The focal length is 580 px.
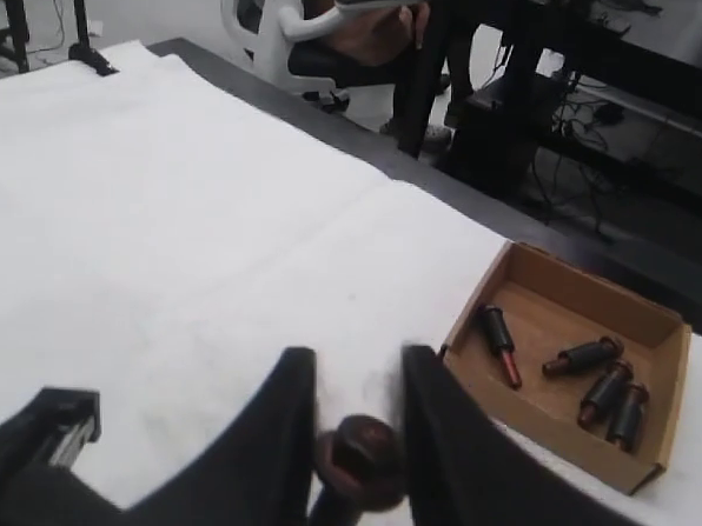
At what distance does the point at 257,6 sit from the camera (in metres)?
1.598

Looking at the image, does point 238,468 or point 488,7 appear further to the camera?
point 488,7

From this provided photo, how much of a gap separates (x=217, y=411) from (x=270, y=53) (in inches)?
52.16

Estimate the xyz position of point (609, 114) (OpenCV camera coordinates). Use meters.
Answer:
(1.131, -0.650, 2.501)

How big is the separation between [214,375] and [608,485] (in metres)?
0.275

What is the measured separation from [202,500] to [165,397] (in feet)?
1.121

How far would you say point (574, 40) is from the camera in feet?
3.879

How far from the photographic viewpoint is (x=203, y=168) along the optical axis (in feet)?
1.900

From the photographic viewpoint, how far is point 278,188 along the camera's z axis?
0.575 metres

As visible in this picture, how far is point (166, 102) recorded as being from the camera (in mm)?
661

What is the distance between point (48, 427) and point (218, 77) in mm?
625

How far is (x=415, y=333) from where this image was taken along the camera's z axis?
464 mm

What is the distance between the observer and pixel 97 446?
0.357 meters

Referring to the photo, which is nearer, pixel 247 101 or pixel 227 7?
pixel 247 101

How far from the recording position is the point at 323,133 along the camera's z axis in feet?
2.224

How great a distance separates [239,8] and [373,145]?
3.877 feet

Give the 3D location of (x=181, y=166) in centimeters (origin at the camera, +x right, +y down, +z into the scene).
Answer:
(-16.9, -9.7, 57.6)

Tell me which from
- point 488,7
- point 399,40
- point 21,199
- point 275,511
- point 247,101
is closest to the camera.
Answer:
point 275,511

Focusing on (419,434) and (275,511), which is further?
(419,434)

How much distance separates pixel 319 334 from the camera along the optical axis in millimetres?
448

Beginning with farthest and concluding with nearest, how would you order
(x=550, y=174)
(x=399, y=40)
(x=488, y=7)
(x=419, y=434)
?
(x=550, y=174) > (x=399, y=40) > (x=488, y=7) > (x=419, y=434)

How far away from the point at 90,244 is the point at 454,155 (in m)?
1.444

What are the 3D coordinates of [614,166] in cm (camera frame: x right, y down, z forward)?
(93.8, -34.5, 204.7)
